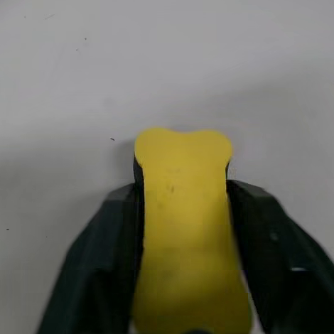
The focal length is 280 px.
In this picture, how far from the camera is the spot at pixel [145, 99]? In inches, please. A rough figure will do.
5 inches.
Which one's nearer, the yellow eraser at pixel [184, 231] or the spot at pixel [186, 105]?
The yellow eraser at pixel [184, 231].
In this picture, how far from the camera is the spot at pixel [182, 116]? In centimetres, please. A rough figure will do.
13 centimetres.
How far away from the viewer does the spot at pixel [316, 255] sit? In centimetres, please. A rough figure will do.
7 centimetres.
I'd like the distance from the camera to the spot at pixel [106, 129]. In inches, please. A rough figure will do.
5 inches.
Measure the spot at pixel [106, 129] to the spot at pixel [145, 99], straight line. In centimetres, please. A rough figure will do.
2 centimetres.
